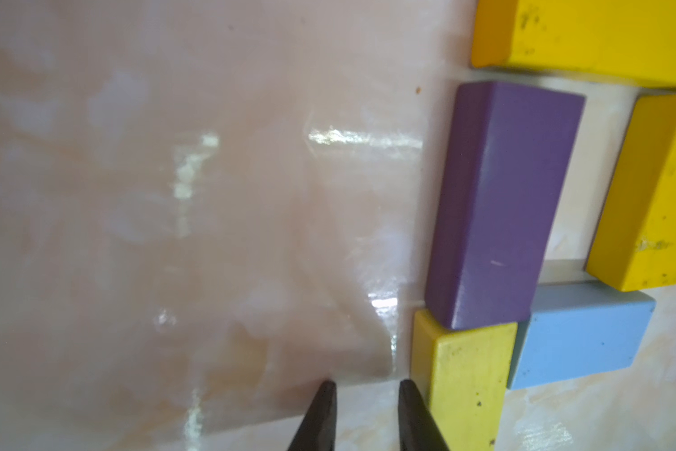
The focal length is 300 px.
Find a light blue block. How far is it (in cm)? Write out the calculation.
Pixel: (582, 332)
Endpoints: (577, 283), (584, 375)
Size in the image = √((584 − 577)² + (375 − 283)²) = 92 px
Real size ≈ 3.1 cm
Depth = focal length × real size / size in the image = 300 × 3.1 / 92 = 10.1 cm
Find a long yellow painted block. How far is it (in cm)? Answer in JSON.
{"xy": [654, 24], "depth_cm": 7.3}
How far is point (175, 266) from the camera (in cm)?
7.1
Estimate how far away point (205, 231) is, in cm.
7.0
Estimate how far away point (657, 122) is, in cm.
9.2
